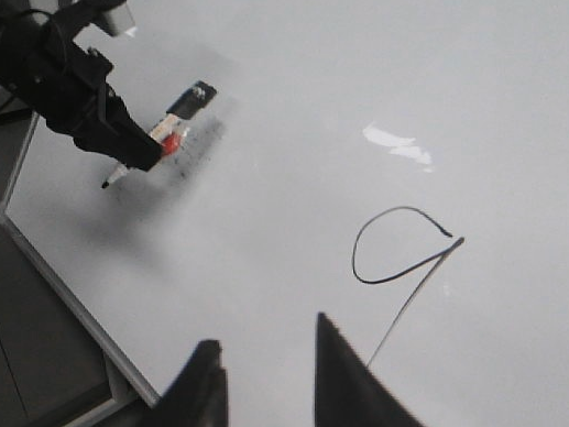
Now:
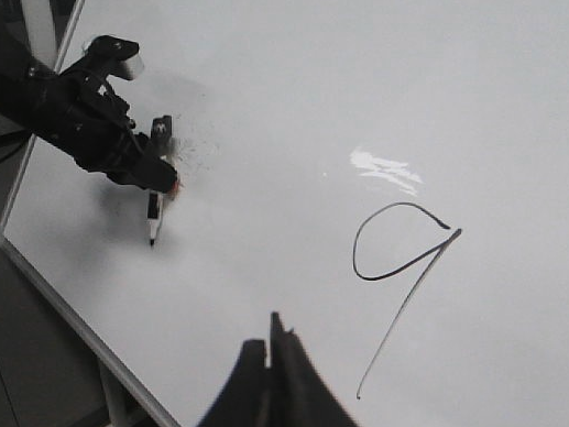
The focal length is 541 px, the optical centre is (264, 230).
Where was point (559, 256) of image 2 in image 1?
[563, 272]
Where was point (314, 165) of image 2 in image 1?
[317, 162]
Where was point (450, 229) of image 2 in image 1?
[453, 237]
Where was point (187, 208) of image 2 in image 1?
[188, 198]
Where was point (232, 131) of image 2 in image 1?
[236, 122]
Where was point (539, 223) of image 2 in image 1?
[544, 237]
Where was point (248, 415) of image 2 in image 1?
on the gripper
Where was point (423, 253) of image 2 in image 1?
[423, 260]
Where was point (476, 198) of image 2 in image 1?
[480, 206]
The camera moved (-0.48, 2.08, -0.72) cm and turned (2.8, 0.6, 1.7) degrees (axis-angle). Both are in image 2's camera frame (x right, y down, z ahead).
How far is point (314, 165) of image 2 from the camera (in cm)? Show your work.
Match in image 1: (317, 162)
Lens distortion: small
Without the rotation = (317, 162) rotated by (-2.8, -0.6, -1.7) degrees = (309, 187)
Parallax in y = 187 - 165 = 22 px
Pixels from centre = 187 - 230 = -43 px
Depth = (focal length * move down - pixels from centre * move ahead) / parallax = (541 * 2.08 - (-43) * (-0.72)) / 22 = (1125.28 - 30.96) / 22 = 1094.32 / 22 = 49.7 cm
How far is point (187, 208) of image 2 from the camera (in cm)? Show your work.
Match in image 1: (188, 198)
Lens distortion: small
Without the rotation = (188, 198) rotated by (-2.8, -0.6, -1.7) degrees = (182, 227)
Parallax in y = 227 - 208 = 19 px
Pixels from centre = 227 - 230 = -3 px
Depth = (focal length * move down - pixels from centre * move ahead) / parallax = (541 * 2.08 - (-3) * (-0.72)) / 19 = (1125.28 - 2.16) / 19 = 1123.12 / 19 = 59.1 cm
